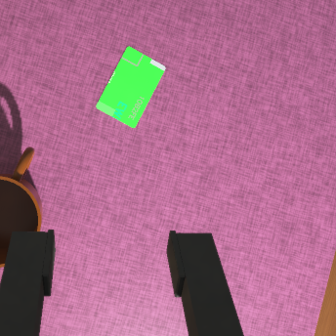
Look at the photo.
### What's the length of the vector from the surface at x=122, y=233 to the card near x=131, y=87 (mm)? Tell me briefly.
About 175 mm apart.

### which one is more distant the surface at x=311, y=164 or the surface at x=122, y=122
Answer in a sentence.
The surface at x=311, y=164 is more distant.

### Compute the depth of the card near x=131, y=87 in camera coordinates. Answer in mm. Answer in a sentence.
I'd say 482 mm.

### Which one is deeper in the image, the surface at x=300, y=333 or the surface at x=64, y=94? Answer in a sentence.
It's the surface at x=300, y=333.

